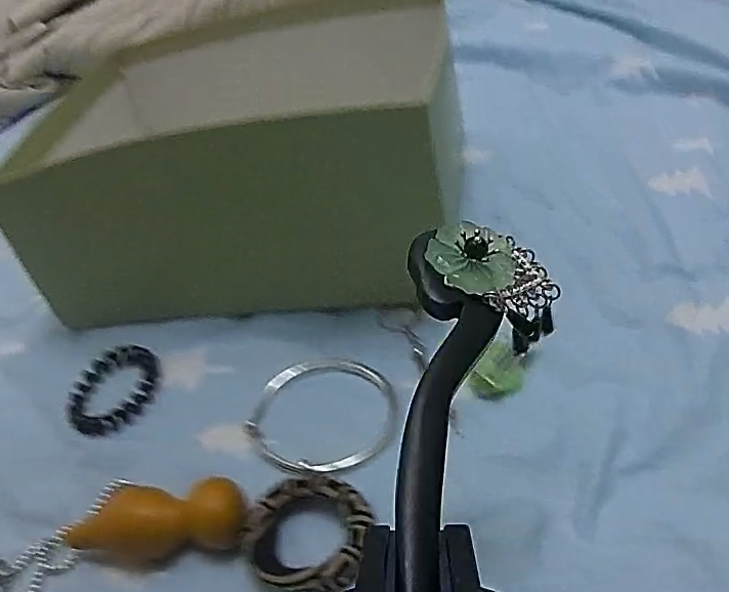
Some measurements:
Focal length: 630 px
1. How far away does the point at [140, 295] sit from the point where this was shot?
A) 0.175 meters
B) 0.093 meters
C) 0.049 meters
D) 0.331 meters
D
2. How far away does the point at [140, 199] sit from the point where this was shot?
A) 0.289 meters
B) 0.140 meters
A
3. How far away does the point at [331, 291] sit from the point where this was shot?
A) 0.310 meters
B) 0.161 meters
A
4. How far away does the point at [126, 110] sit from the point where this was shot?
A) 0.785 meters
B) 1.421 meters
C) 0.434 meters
C
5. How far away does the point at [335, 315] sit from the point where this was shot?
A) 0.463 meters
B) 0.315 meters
B
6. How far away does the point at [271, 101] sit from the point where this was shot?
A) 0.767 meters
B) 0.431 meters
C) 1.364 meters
B
